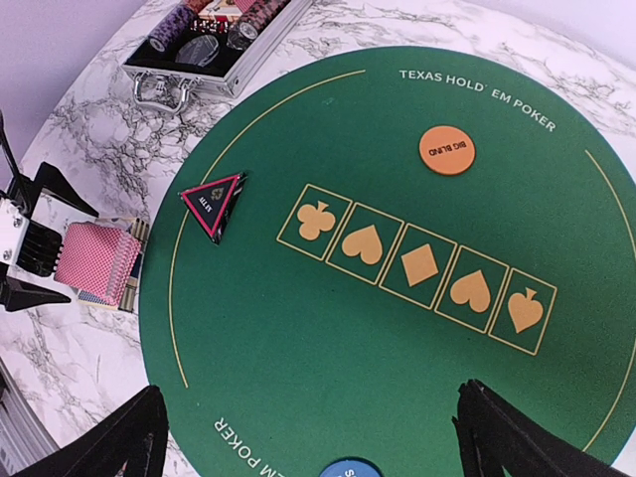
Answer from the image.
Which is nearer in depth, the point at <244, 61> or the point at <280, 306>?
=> The point at <280, 306>
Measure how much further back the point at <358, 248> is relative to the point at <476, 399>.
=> 0.180 metres
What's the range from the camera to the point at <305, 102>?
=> 0.324 metres
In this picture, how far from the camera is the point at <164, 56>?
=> 0.400 metres
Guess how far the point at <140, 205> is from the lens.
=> 0.330 metres
